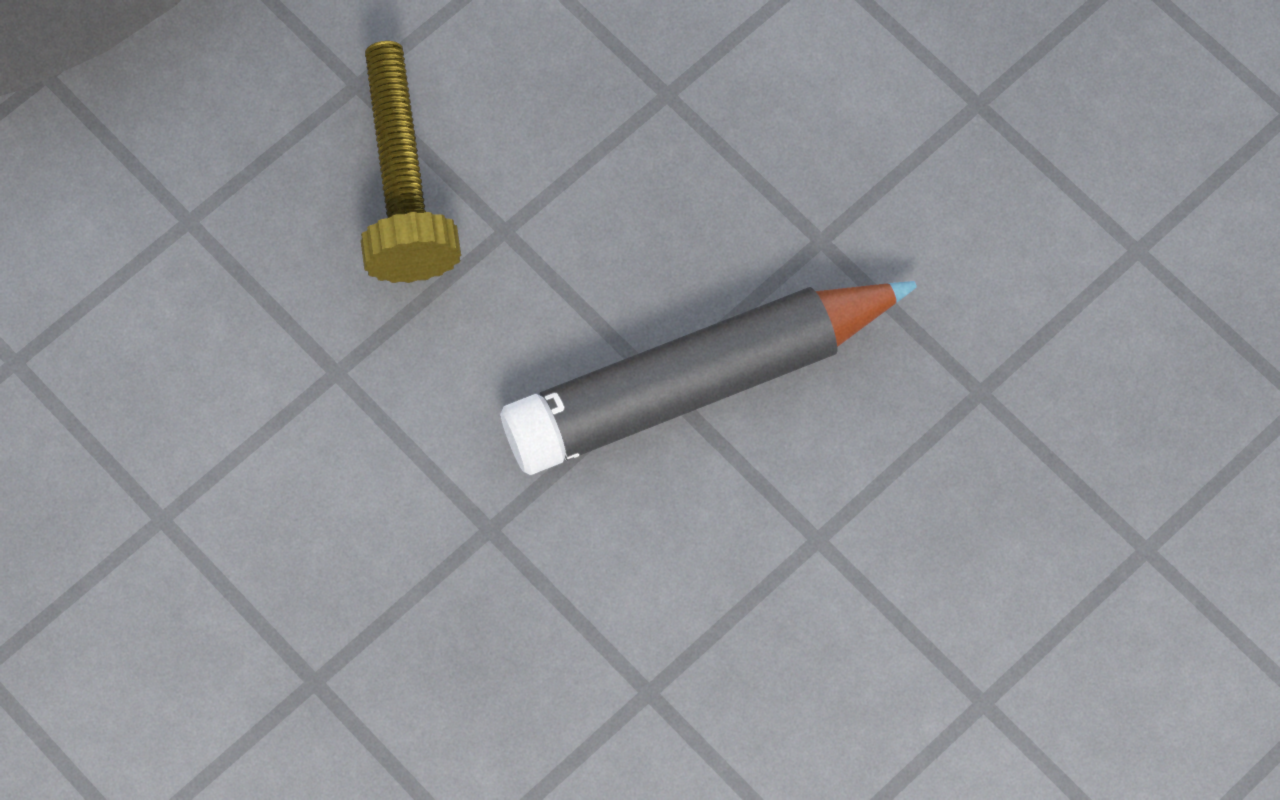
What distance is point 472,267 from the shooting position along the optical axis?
25.33 inches

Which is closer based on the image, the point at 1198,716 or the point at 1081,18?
the point at 1198,716

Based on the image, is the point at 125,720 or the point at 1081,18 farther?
the point at 1081,18

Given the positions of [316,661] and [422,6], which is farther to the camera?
[422,6]

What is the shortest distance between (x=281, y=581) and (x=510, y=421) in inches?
2.11

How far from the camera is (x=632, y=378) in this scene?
0.619 meters

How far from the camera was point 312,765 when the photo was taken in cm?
60.5

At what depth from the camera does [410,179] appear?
63.7 cm

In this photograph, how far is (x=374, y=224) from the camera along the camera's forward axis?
2.064 ft

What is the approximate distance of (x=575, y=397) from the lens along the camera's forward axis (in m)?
0.618

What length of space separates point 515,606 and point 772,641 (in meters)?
0.049

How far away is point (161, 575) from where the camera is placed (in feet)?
2.031

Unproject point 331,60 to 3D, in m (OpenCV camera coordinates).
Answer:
(-0.063, -0.069, 0.660)

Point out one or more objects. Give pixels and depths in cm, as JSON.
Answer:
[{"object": "bolt", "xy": [407, 222], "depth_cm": 62.6}]

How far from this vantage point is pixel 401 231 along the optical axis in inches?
24.62

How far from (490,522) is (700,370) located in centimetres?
5.0

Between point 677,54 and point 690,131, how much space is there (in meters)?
0.018

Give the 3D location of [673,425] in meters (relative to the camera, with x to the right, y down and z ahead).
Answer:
(0.007, 0.005, 0.631)
